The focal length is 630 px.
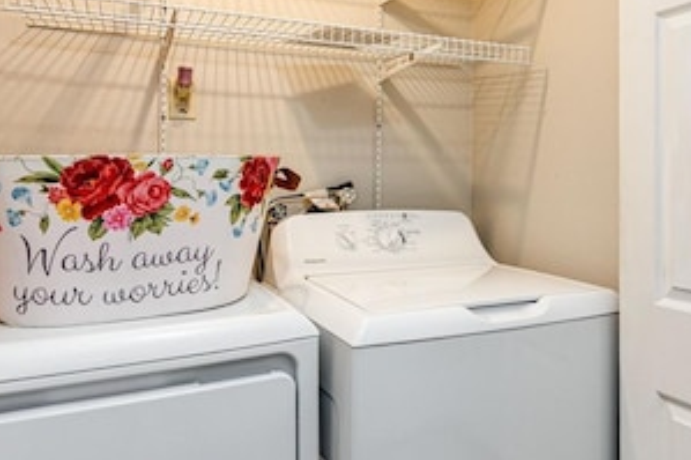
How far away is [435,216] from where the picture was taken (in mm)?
1935

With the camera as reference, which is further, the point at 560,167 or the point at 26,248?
the point at 560,167

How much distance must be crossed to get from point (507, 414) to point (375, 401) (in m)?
0.32

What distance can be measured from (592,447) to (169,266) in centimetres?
103

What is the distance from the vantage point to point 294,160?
2.03 metres

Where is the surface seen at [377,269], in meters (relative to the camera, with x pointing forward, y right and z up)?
(1.78, 0.10, -0.10)

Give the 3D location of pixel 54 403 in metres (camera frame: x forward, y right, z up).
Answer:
(1.15, -0.47, -0.27)

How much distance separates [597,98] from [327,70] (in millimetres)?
869

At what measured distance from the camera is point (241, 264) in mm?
1379

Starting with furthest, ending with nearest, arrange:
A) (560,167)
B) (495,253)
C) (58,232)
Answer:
(495,253), (560,167), (58,232)

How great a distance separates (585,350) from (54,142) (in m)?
1.48

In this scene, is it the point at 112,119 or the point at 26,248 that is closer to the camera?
the point at 26,248

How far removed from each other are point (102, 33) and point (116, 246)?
33.4 inches

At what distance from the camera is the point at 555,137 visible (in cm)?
179

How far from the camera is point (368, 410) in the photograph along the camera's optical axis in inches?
49.3

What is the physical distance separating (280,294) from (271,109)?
0.64m

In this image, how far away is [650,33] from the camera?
1.27 m

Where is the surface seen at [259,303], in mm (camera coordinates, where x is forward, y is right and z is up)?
(1401, -172, -149)

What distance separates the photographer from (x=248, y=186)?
1.32 m

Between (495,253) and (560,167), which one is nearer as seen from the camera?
(560,167)

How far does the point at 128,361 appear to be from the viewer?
116 centimetres

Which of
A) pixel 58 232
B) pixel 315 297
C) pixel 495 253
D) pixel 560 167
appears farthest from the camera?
pixel 495 253

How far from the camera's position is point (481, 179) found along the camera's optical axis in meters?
2.20
